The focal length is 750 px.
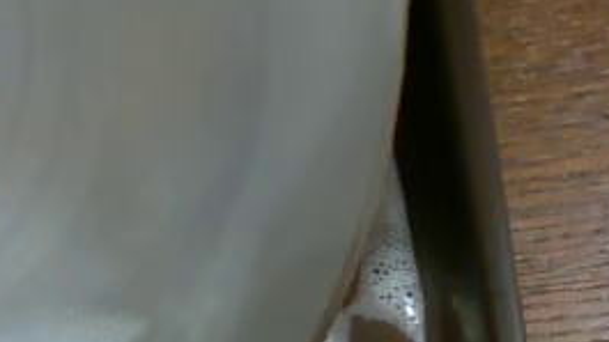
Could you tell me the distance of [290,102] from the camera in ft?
0.335

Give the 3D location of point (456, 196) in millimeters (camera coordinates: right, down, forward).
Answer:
(21, 3, 106)

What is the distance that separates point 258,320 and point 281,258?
0.010 meters

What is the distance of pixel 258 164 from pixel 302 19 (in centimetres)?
2.1

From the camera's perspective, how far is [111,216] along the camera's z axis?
109 mm

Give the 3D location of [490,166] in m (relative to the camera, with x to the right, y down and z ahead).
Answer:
(0.026, -0.001, 0.106)

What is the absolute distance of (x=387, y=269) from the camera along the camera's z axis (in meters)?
0.109

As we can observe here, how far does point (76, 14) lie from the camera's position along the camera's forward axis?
0.340 ft

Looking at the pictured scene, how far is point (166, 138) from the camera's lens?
10.6 cm

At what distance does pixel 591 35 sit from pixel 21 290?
3.59 inches

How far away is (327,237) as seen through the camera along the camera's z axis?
106 mm

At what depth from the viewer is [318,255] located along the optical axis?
0.349 ft

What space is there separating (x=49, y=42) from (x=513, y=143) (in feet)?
0.223

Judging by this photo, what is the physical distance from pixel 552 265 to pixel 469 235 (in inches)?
0.54

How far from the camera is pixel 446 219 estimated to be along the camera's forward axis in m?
0.107

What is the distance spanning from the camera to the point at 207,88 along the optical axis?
103 mm

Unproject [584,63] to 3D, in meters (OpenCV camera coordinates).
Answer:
(0.038, -0.015, 0.104)
